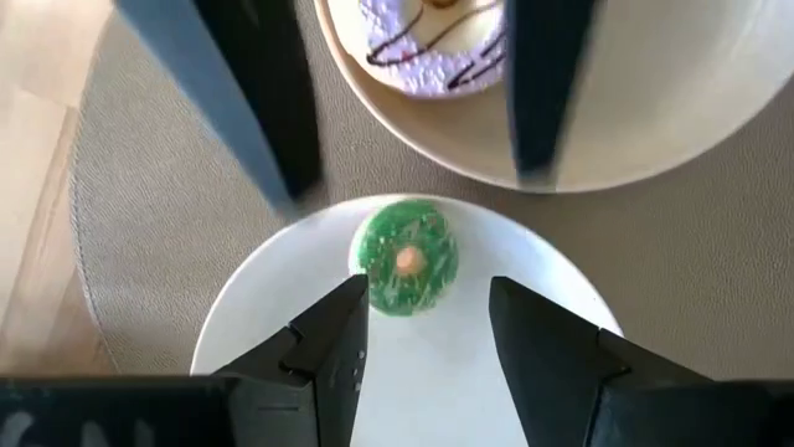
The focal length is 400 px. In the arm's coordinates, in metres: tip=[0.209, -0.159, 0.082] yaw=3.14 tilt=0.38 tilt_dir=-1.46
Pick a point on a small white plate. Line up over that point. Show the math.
Small white plate: at (437, 402)
Where the gripper would land: (431, 278)
Offset right in the picture ≈ 0.003 m
Offset up in the picture ≈ -0.061 m
Picture right, in the arm's axes = (cos(yaw), sin(yaw)) = (cos(3.14), sin(3.14)) = (-1.000, 0.002)
Picture up, in the arm's axes = (-sin(yaw), cos(yaw)) = (-0.002, -1.000)
Move = offset right · picture right + offset up · picture up = 0.003 · (-1.000, 0.002) + (-0.061) · (-0.002, -1.000) = (-0.003, 0.061) m
Target = tip + move = (0.209, -0.159) + (-0.003, 0.061) = (0.206, -0.098) m
Length of the move = √((-0.003)² + 0.061²) = 0.061 m
Lined up already (within 0.02 m)? 0.061 ≥ 0.02, so no
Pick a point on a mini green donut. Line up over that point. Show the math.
Mini green donut: at (403, 250)
Where the gripper would land: (431, 278)
Offset right in the picture ≈ -0.011 m
Offset up in the picture ≈ 0.012 m
Picture right, in the arm's axes = (cos(yaw), sin(yaw)) = (cos(3.14), sin(3.14)) = (-1.000, 0.002)
Picture up, in the arm's axes = (-sin(yaw), cos(yaw)) = (-0.002, -1.000)
Move = offset right · picture right + offset up · picture up = -0.011 · (-1.000, 0.002) + 0.012 · (-0.002, -1.000) = (0.011, -0.012) m
Target = tip + move = (0.209, -0.159) + (0.011, -0.012) = (0.220, -0.171) m
Length of the move = √(0.011² + (-0.012)²) = 0.016 m
Lined up already (within 0.02 m)? 0.016 < 0.02, so yes
